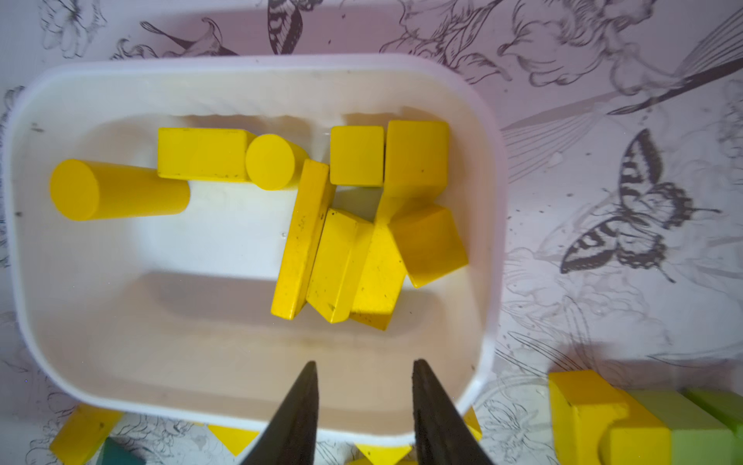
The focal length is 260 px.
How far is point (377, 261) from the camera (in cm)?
16.4
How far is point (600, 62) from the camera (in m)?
0.155
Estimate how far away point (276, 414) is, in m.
0.071
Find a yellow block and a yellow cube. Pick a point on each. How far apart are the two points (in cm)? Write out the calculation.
Yellow block: at (315, 192), depth ≈ 15.1 cm
Yellow cube: at (357, 142), depth ≈ 14.3 cm
Offset in the image plane ≈ 3.4 cm
Depth offset = 15.1 - 14.3 = 0.8 cm
Distance = sqrt(offset in the image plane^2 + depth offset^2) = sqrt(3.4^2 + 0.8^2) = 3.5 cm
